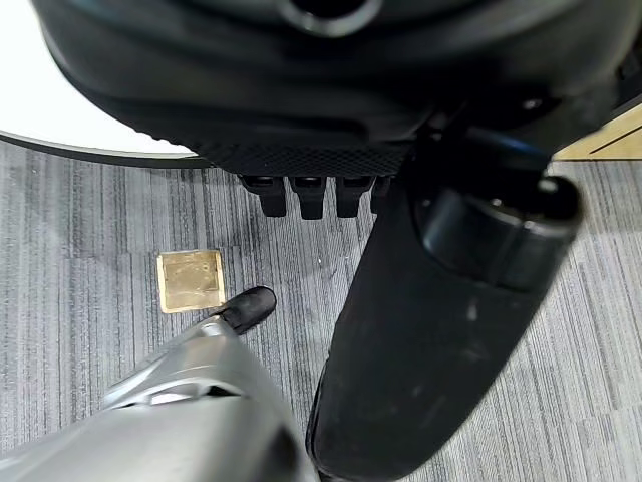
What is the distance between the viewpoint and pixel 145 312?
599 mm

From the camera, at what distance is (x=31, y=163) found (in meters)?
0.61

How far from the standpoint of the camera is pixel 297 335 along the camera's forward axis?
0.65 m

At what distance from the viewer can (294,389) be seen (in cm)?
62.5

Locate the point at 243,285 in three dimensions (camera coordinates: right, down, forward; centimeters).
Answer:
(-20.0, 6.8, 64.4)

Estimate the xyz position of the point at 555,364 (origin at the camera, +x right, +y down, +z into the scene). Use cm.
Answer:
(53.3, 27.0, 75.0)

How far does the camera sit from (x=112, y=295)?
23.37 inches

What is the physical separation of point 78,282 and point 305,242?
0.45 m

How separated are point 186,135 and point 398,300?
5.3cm

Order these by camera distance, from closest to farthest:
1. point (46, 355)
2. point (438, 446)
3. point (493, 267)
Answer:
point (493, 267) < point (438, 446) < point (46, 355)

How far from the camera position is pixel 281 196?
0.15m

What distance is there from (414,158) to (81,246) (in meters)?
0.75

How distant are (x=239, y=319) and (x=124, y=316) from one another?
22.6 cm

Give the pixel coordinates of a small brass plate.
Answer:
(190, 280)

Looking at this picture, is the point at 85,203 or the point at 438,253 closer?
the point at 438,253

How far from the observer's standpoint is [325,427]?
7.9cm

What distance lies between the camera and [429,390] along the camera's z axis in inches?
2.21

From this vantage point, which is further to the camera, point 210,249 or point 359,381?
point 210,249
